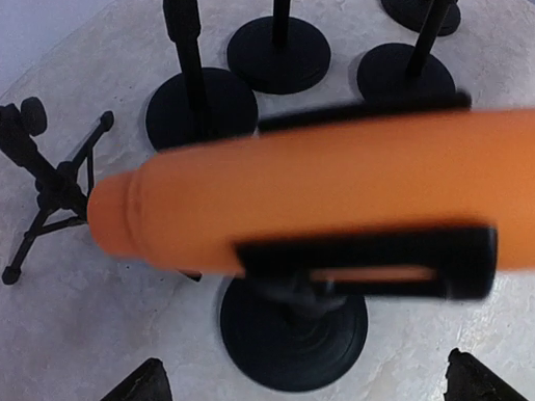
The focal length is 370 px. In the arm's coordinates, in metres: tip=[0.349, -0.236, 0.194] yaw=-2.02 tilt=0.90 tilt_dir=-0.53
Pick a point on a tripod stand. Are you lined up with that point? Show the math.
Tripod stand: pixel (10, 128)
Spot straight below the gripper: (286, 366)
Error right in the picture ≈ -0.156 m
Error up in the picture ≈ 0.108 m
Picture right, in the arm's axes = (cos(yaw), sin(yaw)) = (cos(-2.02), sin(-2.02)) = (-0.434, -0.901)
Picture up, in the arm's axes = (-sin(yaw), cos(yaw)) = (0.901, -0.434)
Move = error right * picture right + error up * picture up = -0.156 * (-0.434, -0.901) + 0.108 * (0.901, -0.434) = (0.165, 0.094) m
Target = tip + move = (0.349, -0.236) + (0.165, 0.094) = (0.514, -0.142) m
Length of the move = sqrt(0.165^2 + 0.094^2) = 0.190 m
Lined up (within 0.02 m)? 0.190 >= 0.02, so no
